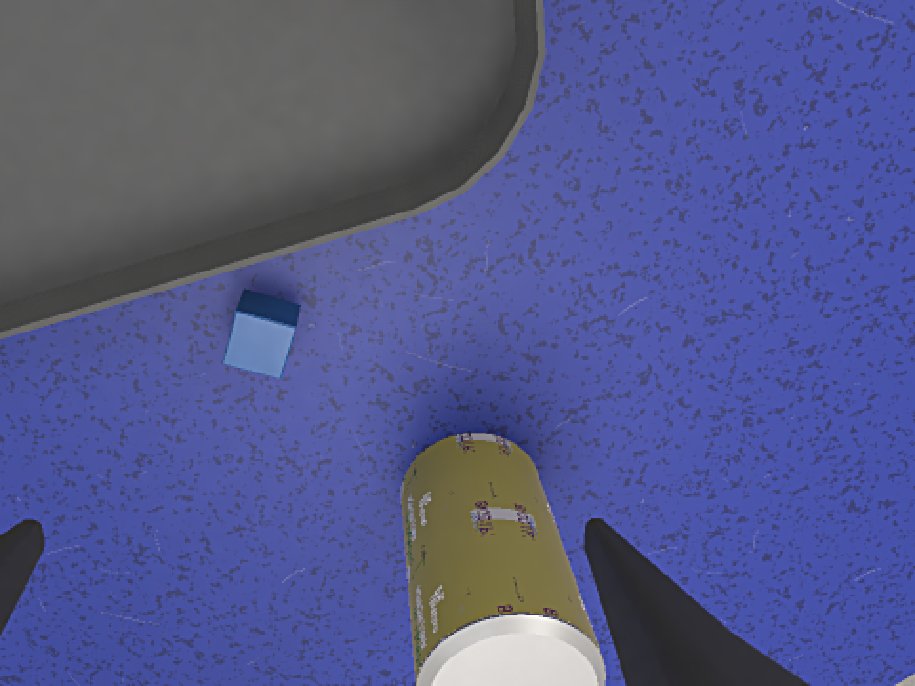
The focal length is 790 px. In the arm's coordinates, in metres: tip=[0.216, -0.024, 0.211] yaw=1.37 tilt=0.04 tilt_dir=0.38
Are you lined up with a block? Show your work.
Block: at (262, 334)
Going straight down, the gripper lands at: (344, 191)
Gap right in the picture: about -0.033 m
Gap up in the picture: about -0.052 m
Picture right, in the arm's axes = (cos(yaw), sin(yaw)) = (cos(1.37), sin(1.37)) = (0.199, 0.980)
Picture up, in the arm's axes = (-sin(yaw), cos(yaw)) = (-0.980, 0.199)
Move = gap right * picture right + gap up * picture up = -0.033 * (0.199, 0.980) + (-0.052) * (-0.980, 0.199) = (0.044, -0.043) m
Goal = tip + move = (0.216, -0.024) + (0.044, -0.043) = (0.260, -0.067) m
Length of the move = sqrt(0.044^2 + (-0.043)^2) = 0.062 m
Lined up (within 0.02 m)? 0.062 >= 0.02, so no
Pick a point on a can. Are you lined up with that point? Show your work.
Can: at (490, 572)
Going straight down, the gripper lands at: (344, 191)
Gap right in the picture: about 0.051 m
Gap up in the picture: about -0.112 m
Picture right, in the arm's axes = (cos(yaw), sin(yaw)) = (cos(1.37), sin(1.37)) = (0.199, 0.980)
Picture up, in the arm's axes = (-sin(yaw), cos(yaw)) = (-0.980, 0.199)
Move = gap right * picture right + gap up * picture up = 0.051 * (0.199, 0.980) + (-0.112) * (-0.980, 0.199) = (0.120, 0.028) m
Goal = tip + move = (0.216, -0.024) + (0.120, 0.028) = (0.336, 0.004) m
Length of the move = sqrt(0.120^2 + 0.028^2) = 0.123 m
Lined up (within 0.02 m)? 0.123 >= 0.02, so no
